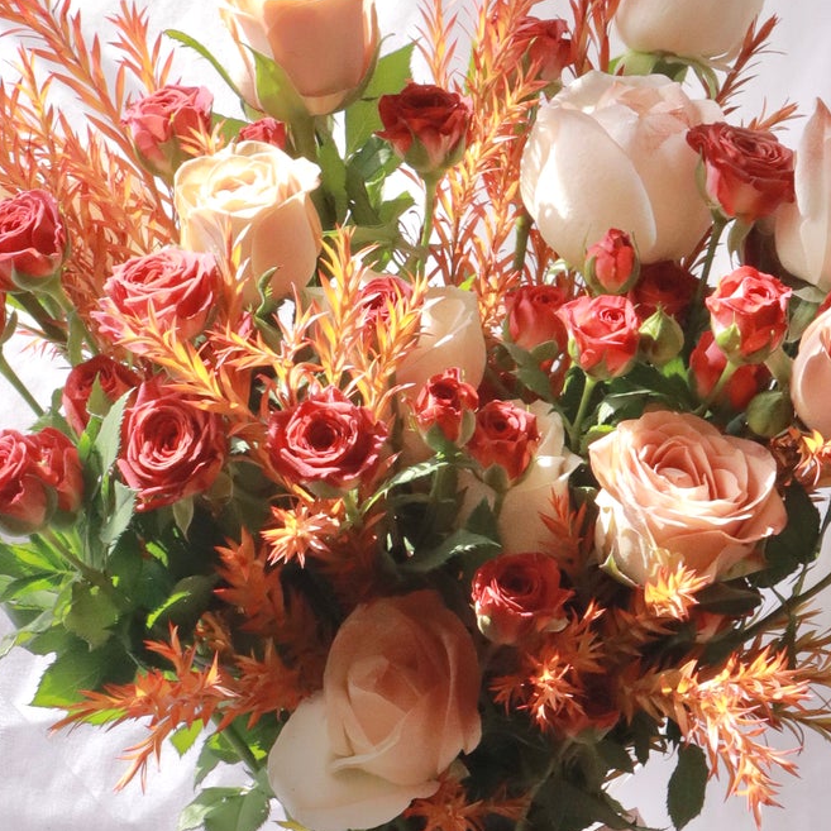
* **approx. length of the cream rose at column 381, row 716:** 6.5 centimeters
* **d(the bridal bouquet at column 438, row 480, the cream rose at column 381, row 716):** 6.3 centimeters
